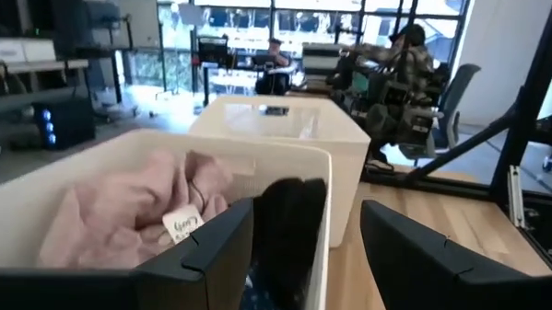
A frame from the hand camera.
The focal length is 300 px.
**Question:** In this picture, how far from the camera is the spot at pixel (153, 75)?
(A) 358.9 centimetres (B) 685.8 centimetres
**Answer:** (A)

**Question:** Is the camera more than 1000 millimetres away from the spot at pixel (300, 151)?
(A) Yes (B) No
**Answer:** (B)

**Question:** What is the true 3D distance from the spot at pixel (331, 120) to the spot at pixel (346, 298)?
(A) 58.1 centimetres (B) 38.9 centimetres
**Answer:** (B)

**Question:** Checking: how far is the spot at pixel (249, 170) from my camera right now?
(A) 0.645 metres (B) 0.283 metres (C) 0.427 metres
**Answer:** (C)

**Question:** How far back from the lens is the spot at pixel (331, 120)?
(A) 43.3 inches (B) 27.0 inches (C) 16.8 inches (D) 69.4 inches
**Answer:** (B)

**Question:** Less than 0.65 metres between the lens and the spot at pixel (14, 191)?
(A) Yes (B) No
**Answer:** (A)

